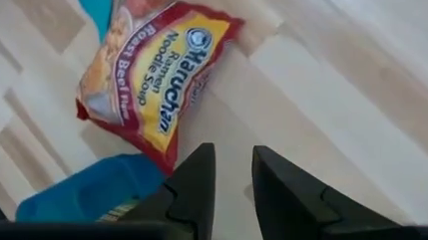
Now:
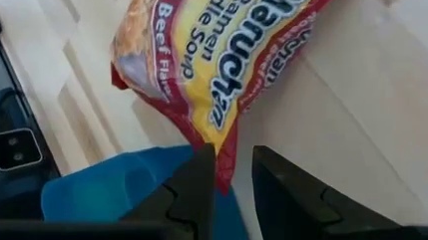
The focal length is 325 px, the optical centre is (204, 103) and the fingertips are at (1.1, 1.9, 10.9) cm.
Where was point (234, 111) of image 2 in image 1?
[175, 121]
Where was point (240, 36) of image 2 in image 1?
[176, 77]
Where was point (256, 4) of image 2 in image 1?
[182, 59]
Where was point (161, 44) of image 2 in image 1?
[121, 85]
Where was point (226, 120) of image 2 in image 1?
[171, 127]
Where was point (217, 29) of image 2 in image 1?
[161, 74]
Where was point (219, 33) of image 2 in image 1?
[163, 76]
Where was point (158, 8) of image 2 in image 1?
[118, 63]
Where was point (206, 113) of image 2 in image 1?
[155, 126]
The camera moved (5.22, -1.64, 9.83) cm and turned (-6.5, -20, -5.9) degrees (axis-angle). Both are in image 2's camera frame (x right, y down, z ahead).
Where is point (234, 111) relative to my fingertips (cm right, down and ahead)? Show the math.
Same point in image 1: (175, 121)
Lens distortion: small
With the camera's turn undone = (175, 121) rotated by (6.5, 20, 5.9) degrees = (291, 87)
Disparity in x = 291 − 234 = 57 px
Pixels from centre = 291 − 204 = 87 px
Depth = (focal length × move right − pixels from centre × move ahead) / disparity = (325 × 5.22 − 87 × 9.83) / 57 = (1696.5 − 855.21) / 57 = 841.29 / 57 = 14.8 cm
Right of the camera = (x − centre x) × depth / focal length = (234 − 204) × 14.8 / 325 = 1.4 cm
Down from the camera = (y − centre y) × depth / focal length = (111 − 103) × 14.8 / 325 = 0.4 cm
Offset = (right, down, depth) − fingertips = (1.4, 0.4, 14.8) − (1.1, 1.9, 10.9) = (0.3, -1.5, 3.9) cm
Is that point where the fingertips would close? no
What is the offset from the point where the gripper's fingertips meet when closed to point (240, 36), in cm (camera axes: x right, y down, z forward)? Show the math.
Same point in image 1: (176, 77)
Lens distortion: small
With the camera's turn undone = (176, 77) rotated by (6.5, 20, 5.9) degrees = (297, 41)
Disparity in x = 297 − 240 = 57 px
Pixels from centre = 297 − 204 = 93 px
Depth = (focal length × move right − pixels from centre × move ahead) / disparity = (325 × 5.22 − 93 × 9.83) / 57 = (1696.5 − 914.19) / 57 = 782.31 / 57 = 13.7 cm
Right of the camera = (x − centre x) × depth / focal length = (240 − 204) × 13.7 / 325 = 1.5 cm
Down from the camera = (y − centre y) × depth / focal length = (36 − 103) × 13.7 / 325 = -2.8 cm
Offset = (right, down, depth) − fingertips = (1.5, -2.8, 13.7) − (1.1, 1.9, 10.9) = (0.4, -4.7, 2.8) cm
Is that point where the fingertips would close? no
